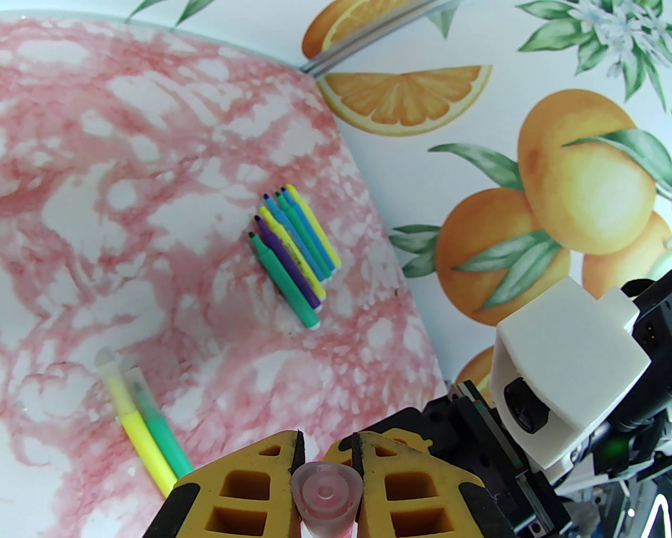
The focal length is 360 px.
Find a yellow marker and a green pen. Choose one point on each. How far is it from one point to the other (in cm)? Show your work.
Yellow marker: at (269, 219), depth ≈ 37.1 cm
Green pen: at (266, 256), depth ≈ 34.8 cm
Difference across the image ≈ 4.0 cm
Depth difference = 37.1 - 34.8 = 2.3 cm
Distance = sqrt(difference across the image^2 + depth difference^2) = sqrt(4.0^2 + 2.3^2) = 4.6 cm
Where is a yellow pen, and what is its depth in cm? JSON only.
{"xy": [134, 426], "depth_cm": 18.4}
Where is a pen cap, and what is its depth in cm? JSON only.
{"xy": [325, 490], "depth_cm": 6.3}
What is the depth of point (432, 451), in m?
0.127
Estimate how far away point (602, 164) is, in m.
0.459
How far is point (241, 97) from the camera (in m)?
0.414
